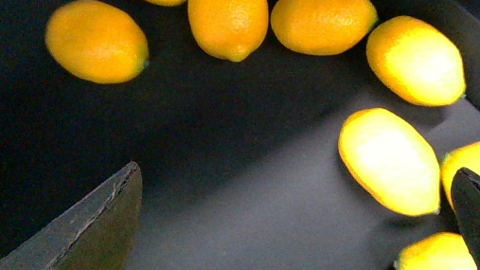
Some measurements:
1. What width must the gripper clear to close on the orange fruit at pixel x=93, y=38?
about 8.4cm
